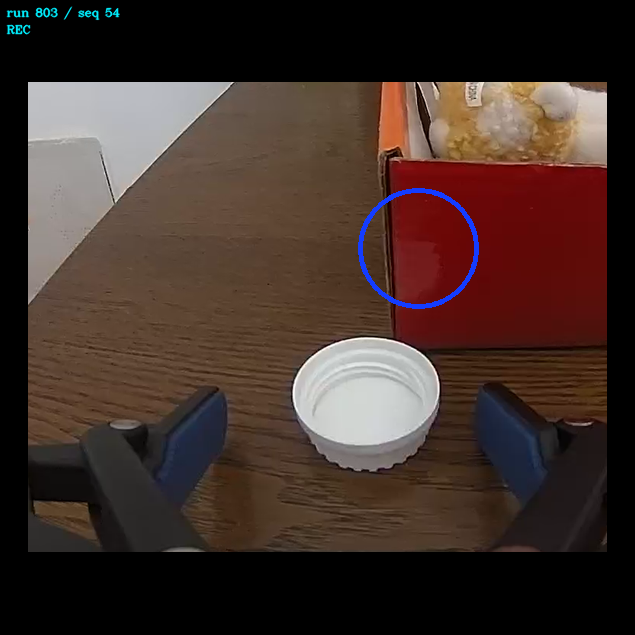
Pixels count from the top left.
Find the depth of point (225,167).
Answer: about 32.3cm
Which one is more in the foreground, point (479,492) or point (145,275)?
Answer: point (479,492)
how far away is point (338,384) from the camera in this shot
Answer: about 16.6cm
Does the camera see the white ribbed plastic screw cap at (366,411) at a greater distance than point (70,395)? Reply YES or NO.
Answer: NO
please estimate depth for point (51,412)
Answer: about 18.8cm
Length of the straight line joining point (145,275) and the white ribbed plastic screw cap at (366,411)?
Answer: about 13.3cm
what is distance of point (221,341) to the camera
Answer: about 21.0cm
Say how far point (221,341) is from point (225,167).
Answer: about 14.9cm
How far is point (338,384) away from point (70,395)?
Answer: about 10.1cm
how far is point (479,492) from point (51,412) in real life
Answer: about 14.6cm
